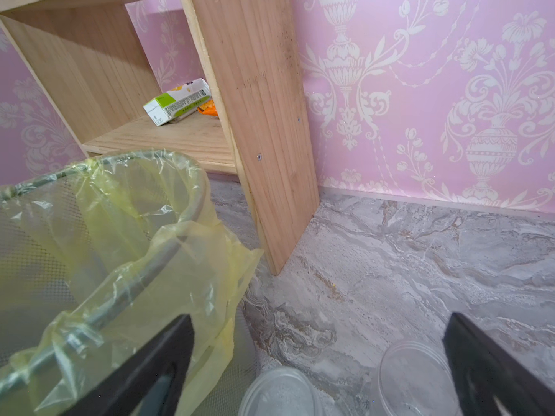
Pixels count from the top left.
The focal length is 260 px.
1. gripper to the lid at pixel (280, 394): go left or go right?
Left
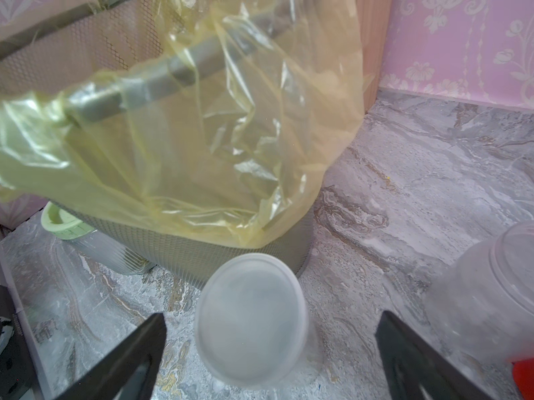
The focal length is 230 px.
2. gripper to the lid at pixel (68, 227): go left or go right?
Left
